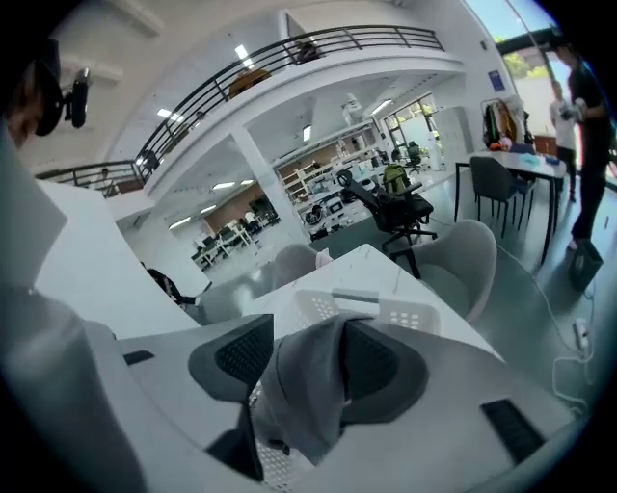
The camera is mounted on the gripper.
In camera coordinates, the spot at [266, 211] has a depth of 6.249 metres.
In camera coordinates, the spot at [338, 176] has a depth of 1.461 metres.
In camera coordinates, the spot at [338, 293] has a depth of 0.241 metres.
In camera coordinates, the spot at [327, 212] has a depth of 2.617 metres.
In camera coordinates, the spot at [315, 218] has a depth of 2.588 metres.
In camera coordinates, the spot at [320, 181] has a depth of 2.337 metres.
